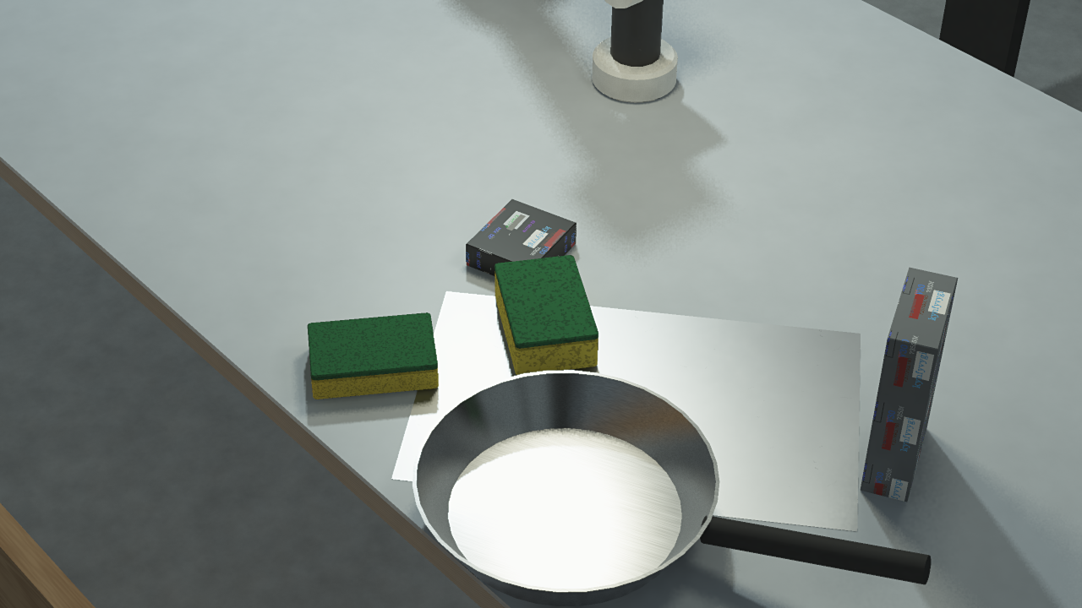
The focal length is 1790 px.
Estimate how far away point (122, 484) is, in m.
2.713
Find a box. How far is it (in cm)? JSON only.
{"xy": [908, 382], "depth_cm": 136.3}
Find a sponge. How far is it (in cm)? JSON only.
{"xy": [372, 355], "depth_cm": 152.6}
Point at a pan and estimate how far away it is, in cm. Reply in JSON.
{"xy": [592, 492], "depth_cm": 144.0}
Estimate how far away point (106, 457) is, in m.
2.756
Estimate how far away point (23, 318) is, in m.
3.002
